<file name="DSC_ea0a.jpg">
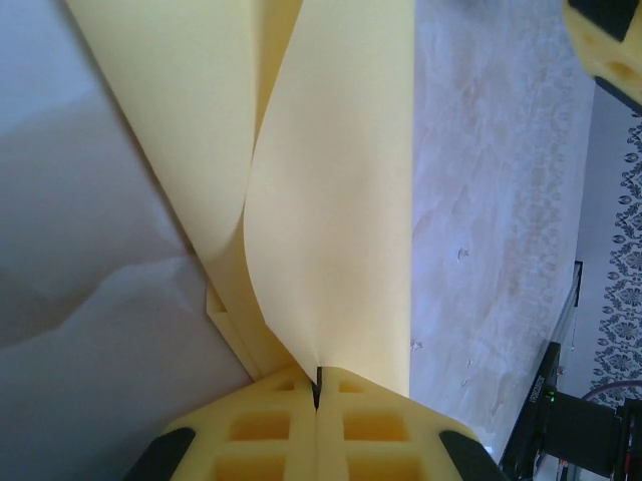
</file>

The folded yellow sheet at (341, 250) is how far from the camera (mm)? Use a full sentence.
The depth of the folded yellow sheet at (341, 250) is 87 millimetres.
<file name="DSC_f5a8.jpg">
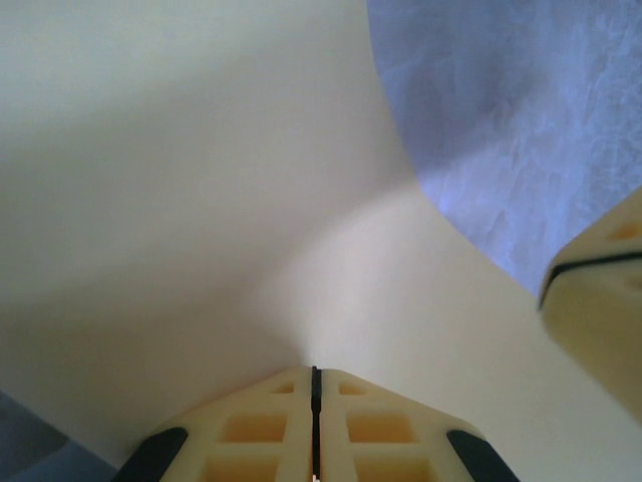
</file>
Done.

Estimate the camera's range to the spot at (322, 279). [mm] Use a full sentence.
The spot at (322, 279) is at a depth of 95 millimetres.
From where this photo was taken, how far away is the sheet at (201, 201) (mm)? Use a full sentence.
From where the picture was taken, the sheet at (201, 201) is about 72 millimetres away.
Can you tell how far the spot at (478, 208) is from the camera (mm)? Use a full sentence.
The camera is separated from the spot at (478, 208) by 145 millimetres.
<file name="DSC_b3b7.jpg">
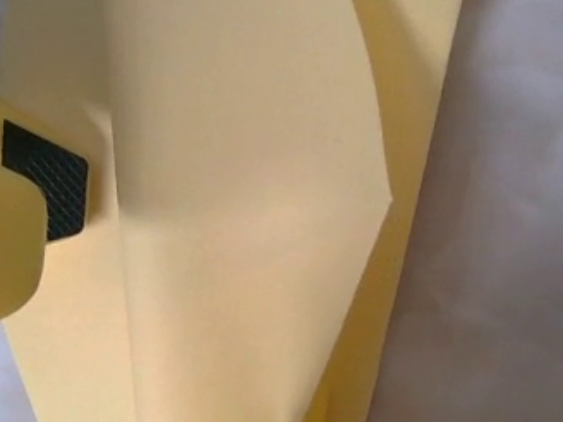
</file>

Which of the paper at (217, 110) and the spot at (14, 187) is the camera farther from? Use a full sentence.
Of the paper at (217, 110) and the spot at (14, 187), the one with the larger depth is the paper at (217, 110).
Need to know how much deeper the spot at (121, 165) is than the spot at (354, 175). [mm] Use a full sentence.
From the camera, the spot at (121, 165) is more distant than the spot at (354, 175) by 22 millimetres.
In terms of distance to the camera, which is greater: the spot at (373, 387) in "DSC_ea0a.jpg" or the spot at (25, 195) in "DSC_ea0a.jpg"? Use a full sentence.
From the camera's viewpoint, the farther of the spot at (373, 387) in "DSC_ea0a.jpg" and the spot at (25, 195) in "DSC_ea0a.jpg" is the spot at (373, 387) in "DSC_ea0a.jpg".
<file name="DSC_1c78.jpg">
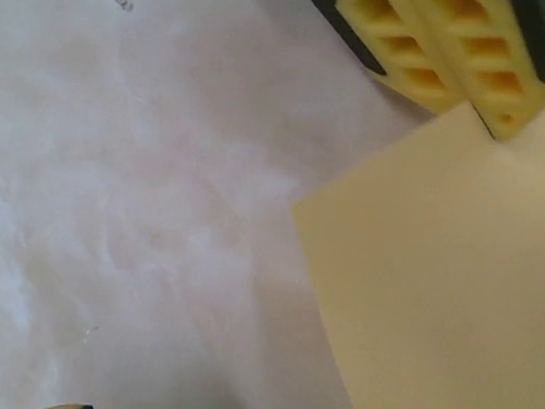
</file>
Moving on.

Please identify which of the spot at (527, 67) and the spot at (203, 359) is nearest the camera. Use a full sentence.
Comparing the spot at (527, 67) with the spot at (203, 359), the nearer to the camera is the spot at (527, 67).
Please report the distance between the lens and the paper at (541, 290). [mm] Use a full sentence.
In camera coordinates, the paper at (541, 290) has a depth of 148 millimetres.
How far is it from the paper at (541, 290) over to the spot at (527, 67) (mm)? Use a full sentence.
The estimated distance from the spot at (527, 67) to the paper at (541, 290) is 75 millimetres.
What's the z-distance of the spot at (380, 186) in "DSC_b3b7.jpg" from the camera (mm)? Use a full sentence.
In camera coordinates, the spot at (380, 186) in "DSC_b3b7.jpg" has a depth of 93 millimetres.
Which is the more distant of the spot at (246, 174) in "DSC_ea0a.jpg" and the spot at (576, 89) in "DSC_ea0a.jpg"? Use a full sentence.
For the spot at (246, 174) in "DSC_ea0a.jpg" versus the spot at (576, 89) in "DSC_ea0a.jpg", the deeper object is the spot at (576, 89) in "DSC_ea0a.jpg".
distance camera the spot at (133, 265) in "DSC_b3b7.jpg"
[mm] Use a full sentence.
The camera is separated from the spot at (133, 265) in "DSC_b3b7.jpg" by 115 millimetres.
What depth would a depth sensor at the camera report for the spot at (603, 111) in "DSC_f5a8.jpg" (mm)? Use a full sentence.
Seen from the camera, the spot at (603, 111) in "DSC_f5a8.jpg" lies at a depth of 243 millimetres.
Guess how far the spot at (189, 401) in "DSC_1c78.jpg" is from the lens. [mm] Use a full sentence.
Along the camera's viewing axis, the spot at (189, 401) in "DSC_1c78.jpg" is 134 millimetres out.
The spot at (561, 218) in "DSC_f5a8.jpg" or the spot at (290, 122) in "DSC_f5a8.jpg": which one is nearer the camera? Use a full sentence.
Of the two, the spot at (561, 218) in "DSC_f5a8.jpg" and the spot at (290, 122) in "DSC_f5a8.jpg", the one nearest the camera is the spot at (290, 122) in "DSC_f5a8.jpg".
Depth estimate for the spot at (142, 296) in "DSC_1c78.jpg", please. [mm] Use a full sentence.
Looking through the camera, the spot at (142, 296) in "DSC_1c78.jpg" is about 141 millimetres away.
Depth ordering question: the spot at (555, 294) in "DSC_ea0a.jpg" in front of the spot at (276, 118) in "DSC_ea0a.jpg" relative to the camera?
no
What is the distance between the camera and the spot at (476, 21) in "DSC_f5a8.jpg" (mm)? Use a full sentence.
Seen from the camera, the spot at (476, 21) in "DSC_f5a8.jpg" lies at a depth of 128 millimetres.
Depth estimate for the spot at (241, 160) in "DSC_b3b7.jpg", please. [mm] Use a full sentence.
The distance between the lens and the spot at (241, 160) in "DSC_b3b7.jpg" is 104 millimetres.
